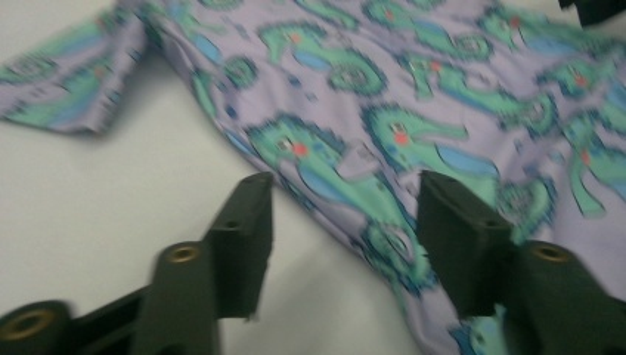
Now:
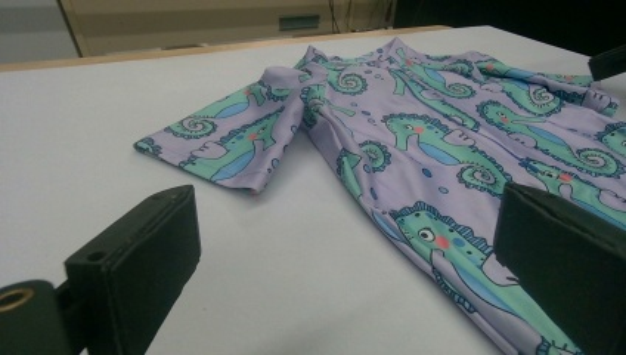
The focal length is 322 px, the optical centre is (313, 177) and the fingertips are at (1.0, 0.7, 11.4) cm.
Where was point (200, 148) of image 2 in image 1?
[33, 94]
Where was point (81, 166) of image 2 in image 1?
out of view
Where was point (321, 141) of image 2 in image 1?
[177, 64]
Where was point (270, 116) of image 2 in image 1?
[115, 43]
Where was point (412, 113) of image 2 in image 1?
[290, 20]
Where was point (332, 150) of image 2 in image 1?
[186, 72]
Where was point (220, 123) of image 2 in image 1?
[63, 61]
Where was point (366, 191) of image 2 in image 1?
[222, 111]
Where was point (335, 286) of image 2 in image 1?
[180, 211]
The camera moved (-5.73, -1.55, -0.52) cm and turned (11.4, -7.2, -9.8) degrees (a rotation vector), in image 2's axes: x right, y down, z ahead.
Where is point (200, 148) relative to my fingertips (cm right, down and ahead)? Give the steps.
Same point in image 1: (33, 94)
Lens distortion: small
Without the rotation = (33, 94) rotated by (-11.4, 7.2, 9.8) degrees = (117, 127)
Disparity in x = 117 - 200 = -83 px
Pixels from centre = 117 - 313 = -196 px
Depth = (focal length * move right - pixels from centre * move ahead) / disparity = (322 * (-5.73) - (-196) * (-0.52)) / (-83) = (-1845.06 - 101.92) / (-83) = -1946.98 / (-83) = 23.5 cm
Right of the camera = (x - centre x) * depth / focal length = (200 - 313) * 23.5 / 322 = -8.2 cm
Down from the camera = (y - centre y) * depth / focal length = (148 - 177) * 23.5 / 322 = -2.1 cm
Offset = (right, down, depth) - fingertips = (-8.2, -2.1, 23.5) - (1.0, 0.7, 11.4) = (-9.2, -2.8, 12.1) cm
Between the fingers? no
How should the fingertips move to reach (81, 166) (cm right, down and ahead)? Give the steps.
Same point in image 1: out of view, so can't triangulate
Depth by eye ~ 21.2 cm
Right of the camera = (x - centre x) * depth / focal length = (81 - 313) * 21.2 / 322 = -15.3 cm
Down from the camera = (y - centre y) * depth / focal length = (166 - 177) * 21.2 / 322 = -0.7 cm
Offset = (right, down, depth) - fingertips = (-15.3, -0.7, 21.2) - (1.0, 0.7, 11.4) = (-16.3, -1.4, 9.8) cm
Between the fingers? no
